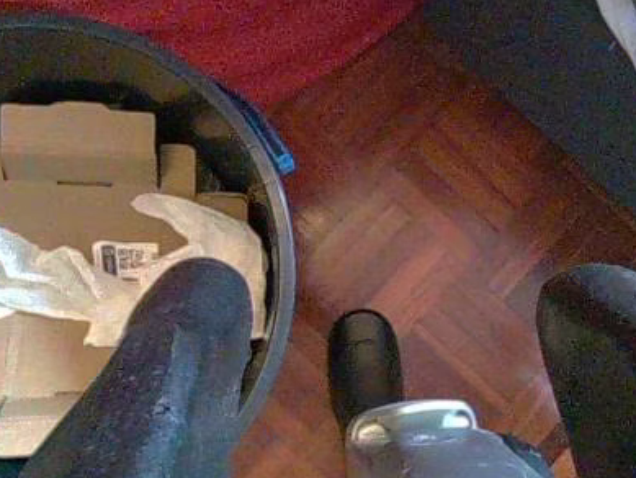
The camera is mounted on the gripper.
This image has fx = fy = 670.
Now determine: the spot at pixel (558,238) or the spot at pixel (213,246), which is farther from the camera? The spot at pixel (558,238) is the more distant one.
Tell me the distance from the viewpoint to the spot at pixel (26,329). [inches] It's about 19.4 inches away.
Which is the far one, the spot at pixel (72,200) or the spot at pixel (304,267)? The spot at pixel (304,267) sits farther back.
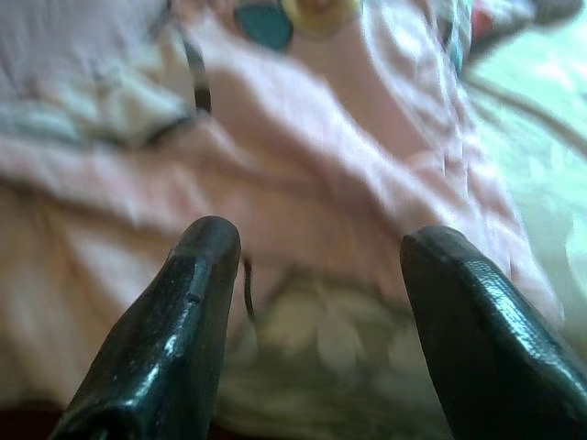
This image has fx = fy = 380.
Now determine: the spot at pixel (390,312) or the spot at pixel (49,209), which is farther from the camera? The spot at pixel (390,312) is the more distant one.
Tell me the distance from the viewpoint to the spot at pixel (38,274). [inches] It's about 7.7 inches away.
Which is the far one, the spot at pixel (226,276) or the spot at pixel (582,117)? The spot at pixel (582,117) sits farther back.
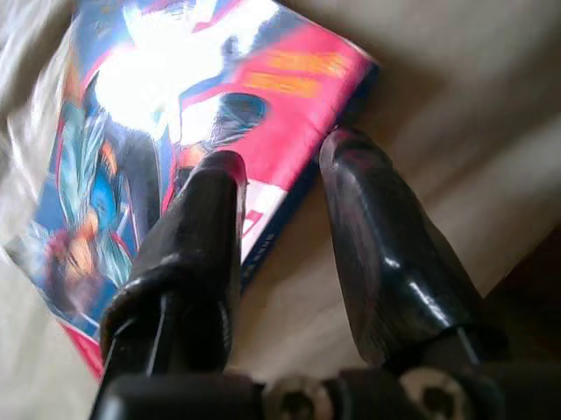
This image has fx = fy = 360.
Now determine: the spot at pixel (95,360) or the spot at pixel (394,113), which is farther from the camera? The spot at pixel (95,360) is the more distant one.
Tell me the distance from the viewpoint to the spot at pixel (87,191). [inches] It's about 8.3 inches away.
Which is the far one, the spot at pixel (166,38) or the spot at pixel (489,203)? The spot at pixel (166,38) sits farther back.
